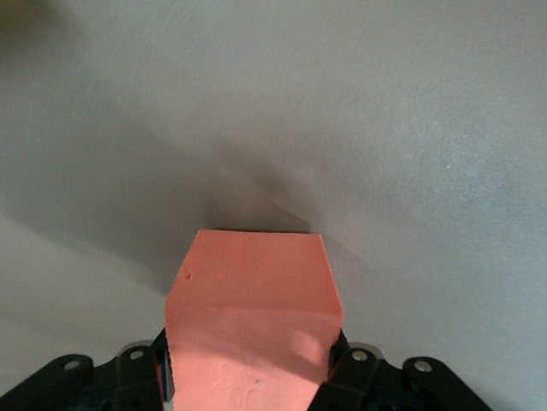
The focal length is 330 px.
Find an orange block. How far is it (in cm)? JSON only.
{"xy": [253, 307], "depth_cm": 10.8}
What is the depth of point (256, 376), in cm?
11.9
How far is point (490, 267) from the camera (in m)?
0.18
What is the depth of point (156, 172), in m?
0.16
